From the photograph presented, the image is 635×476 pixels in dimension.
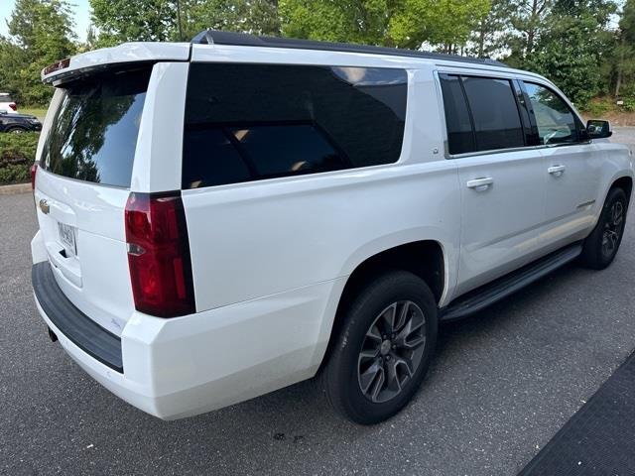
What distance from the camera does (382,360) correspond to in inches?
99.3

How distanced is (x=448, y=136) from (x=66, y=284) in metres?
2.21

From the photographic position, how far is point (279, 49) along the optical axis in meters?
2.02

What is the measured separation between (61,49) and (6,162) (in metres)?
40.6

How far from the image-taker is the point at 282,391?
113 inches

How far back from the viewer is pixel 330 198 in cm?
206

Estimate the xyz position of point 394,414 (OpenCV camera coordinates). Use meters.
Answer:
(0.43, 0.98, 2.60)

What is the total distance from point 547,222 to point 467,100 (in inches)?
51.9

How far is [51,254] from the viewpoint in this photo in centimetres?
256

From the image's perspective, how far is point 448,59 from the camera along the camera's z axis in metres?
2.92

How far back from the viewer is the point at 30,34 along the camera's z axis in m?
49.5

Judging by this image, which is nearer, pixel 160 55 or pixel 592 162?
pixel 160 55

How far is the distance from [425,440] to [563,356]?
1.36 m

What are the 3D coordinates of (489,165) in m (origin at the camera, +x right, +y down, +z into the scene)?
(1.08, -0.46, 2.93)

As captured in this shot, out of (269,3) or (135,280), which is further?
(269,3)

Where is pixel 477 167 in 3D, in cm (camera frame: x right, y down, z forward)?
(97, -43, 283)

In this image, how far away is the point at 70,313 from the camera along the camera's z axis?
7.59 ft

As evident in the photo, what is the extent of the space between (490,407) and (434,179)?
4.36 ft

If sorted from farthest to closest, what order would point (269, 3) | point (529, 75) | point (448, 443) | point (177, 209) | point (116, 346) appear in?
point (269, 3) > point (529, 75) > point (448, 443) > point (116, 346) > point (177, 209)

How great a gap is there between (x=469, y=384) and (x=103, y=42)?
22.9 m

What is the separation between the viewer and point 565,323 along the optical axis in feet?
11.9

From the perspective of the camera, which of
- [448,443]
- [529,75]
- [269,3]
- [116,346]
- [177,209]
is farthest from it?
[269,3]

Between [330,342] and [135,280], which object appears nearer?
[135,280]
